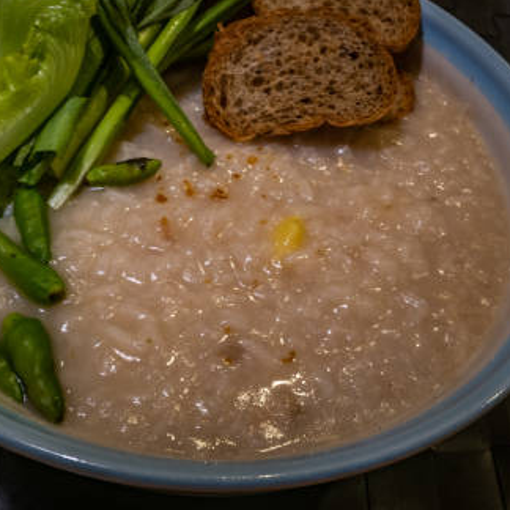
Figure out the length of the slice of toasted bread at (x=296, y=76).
6.6 cm
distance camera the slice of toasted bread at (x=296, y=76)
28.4 cm
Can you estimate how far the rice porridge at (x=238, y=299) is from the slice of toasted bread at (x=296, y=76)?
8.9 cm
